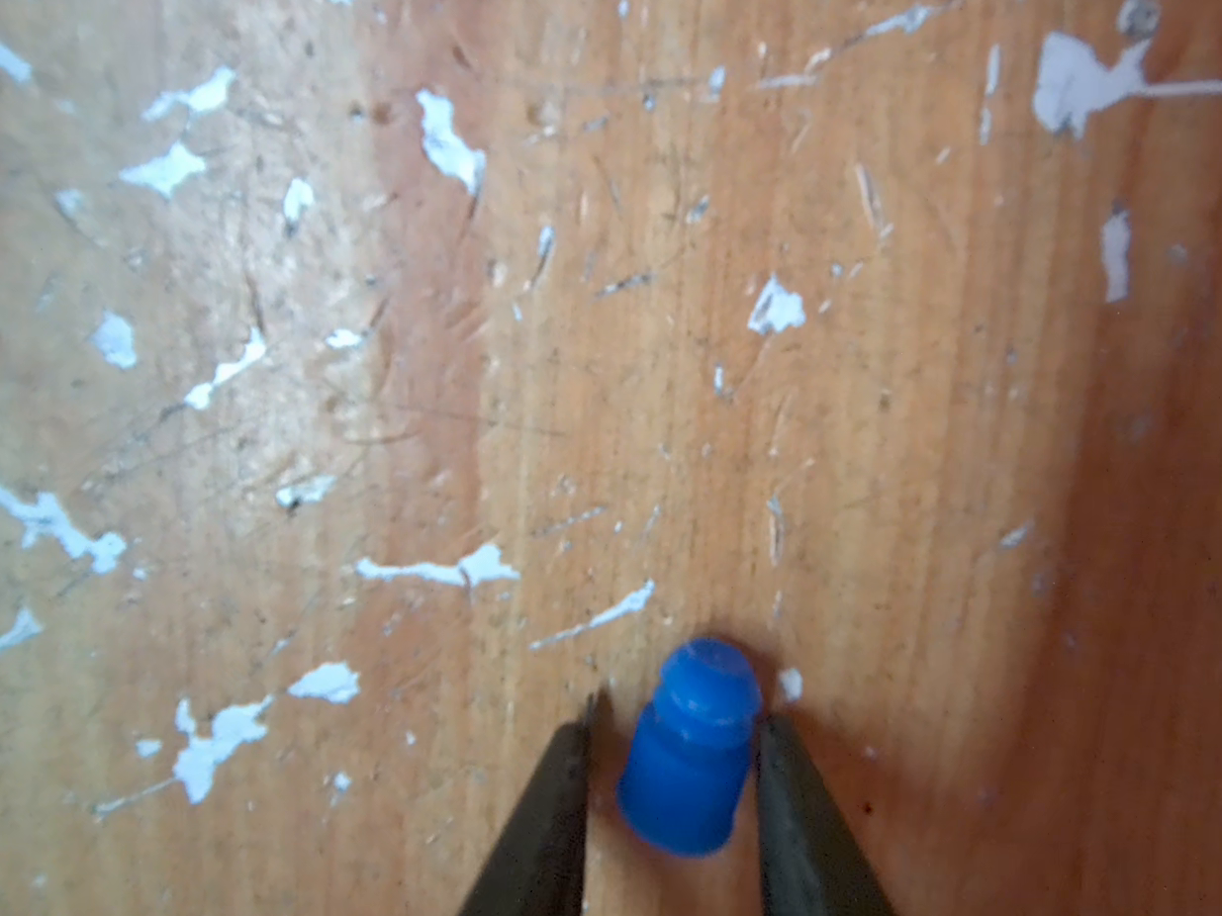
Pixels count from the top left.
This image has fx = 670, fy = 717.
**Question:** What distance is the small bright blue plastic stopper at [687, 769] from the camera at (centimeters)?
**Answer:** 8.7 centimeters

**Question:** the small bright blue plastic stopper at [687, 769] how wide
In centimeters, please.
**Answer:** 1.6 centimeters

